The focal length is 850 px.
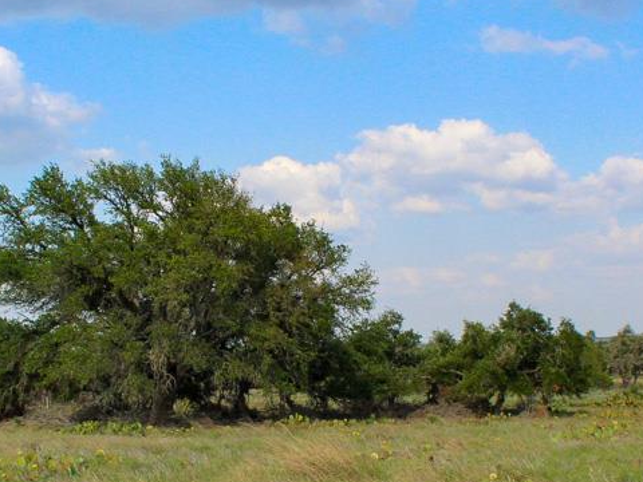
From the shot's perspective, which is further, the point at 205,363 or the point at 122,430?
the point at 205,363

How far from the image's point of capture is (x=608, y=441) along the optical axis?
13557 millimetres

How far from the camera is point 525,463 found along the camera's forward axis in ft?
34.5

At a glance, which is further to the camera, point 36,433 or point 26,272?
point 26,272

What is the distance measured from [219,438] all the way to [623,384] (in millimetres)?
50704

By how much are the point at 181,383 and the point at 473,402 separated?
10.7 meters

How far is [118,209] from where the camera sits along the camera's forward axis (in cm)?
2828

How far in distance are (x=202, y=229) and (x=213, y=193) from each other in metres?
1.74

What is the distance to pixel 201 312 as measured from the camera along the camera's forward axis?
27.1 metres

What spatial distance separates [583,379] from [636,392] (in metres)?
9.89

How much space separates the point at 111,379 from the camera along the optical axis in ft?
89.3

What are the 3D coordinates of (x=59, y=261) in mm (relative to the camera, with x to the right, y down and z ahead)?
(-8333, 673, 26688)

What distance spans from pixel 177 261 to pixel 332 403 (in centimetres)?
1111

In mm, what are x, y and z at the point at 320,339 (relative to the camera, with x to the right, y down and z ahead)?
(-37, 3444, 29400)

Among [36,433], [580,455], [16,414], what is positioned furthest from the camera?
[16,414]

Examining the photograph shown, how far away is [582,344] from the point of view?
30.9 metres

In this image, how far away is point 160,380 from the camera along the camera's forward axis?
27.0 meters

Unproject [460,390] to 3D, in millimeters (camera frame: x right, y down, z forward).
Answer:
(4901, 5329, 30150)

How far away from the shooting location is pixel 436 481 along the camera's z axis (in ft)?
29.5

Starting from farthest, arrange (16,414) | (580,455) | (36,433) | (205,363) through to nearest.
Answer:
(16,414) → (205,363) → (36,433) → (580,455)

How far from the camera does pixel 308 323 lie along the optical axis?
91.7ft

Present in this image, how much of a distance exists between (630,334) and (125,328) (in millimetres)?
61133

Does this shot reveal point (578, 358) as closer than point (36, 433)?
No
